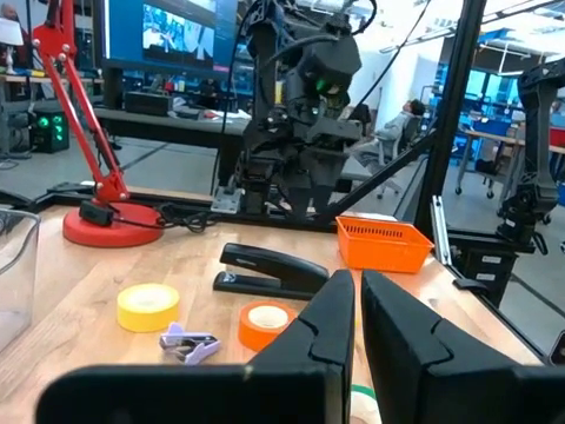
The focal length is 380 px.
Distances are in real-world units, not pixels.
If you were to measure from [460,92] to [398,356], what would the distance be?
0.764m

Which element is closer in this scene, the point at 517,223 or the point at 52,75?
the point at 52,75

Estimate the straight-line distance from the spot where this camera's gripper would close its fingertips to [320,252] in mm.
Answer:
582

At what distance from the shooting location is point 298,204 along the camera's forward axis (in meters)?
0.551

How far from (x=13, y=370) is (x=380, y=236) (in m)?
0.568

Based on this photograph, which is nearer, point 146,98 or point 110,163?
point 110,163

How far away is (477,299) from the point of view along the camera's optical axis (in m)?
0.572

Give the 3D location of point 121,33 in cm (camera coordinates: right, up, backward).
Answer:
(-40.3, 45.1, -100.5)

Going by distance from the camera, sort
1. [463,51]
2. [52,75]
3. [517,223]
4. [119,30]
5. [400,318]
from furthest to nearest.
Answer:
1. [119,30]
2. [517,223]
3. [463,51]
4. [52,75]
5. [400,318]

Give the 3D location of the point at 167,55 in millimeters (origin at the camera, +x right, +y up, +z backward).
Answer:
(-343, 471, -1190)

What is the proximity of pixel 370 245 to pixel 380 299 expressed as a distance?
1.809 feet

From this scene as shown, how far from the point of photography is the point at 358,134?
0.450m

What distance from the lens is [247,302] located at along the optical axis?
0.491 meters

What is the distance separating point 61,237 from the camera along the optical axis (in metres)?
0.616

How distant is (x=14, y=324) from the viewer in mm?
379

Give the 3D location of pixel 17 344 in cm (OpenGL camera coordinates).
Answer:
(-24.5, -12.3, -37.5)

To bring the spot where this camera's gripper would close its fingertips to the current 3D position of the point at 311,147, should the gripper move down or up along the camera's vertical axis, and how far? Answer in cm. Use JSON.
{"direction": "up", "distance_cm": 9.7}

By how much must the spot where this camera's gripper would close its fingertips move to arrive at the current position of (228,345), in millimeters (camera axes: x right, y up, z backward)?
(-76, -120, -296)

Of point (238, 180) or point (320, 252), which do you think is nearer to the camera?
point (320, 252)

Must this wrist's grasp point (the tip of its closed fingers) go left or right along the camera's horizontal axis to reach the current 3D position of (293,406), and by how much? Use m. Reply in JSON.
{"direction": "left", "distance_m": 0.020}

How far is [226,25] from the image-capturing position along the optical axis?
145.0 centimetres

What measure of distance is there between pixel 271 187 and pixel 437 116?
367mm

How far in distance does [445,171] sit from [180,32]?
3.026ft

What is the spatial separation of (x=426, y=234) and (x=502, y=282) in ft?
0.748

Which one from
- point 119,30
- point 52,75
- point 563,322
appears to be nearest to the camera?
point 52,75

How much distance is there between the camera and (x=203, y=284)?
1.715 ft

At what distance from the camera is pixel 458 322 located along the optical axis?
0.498 m
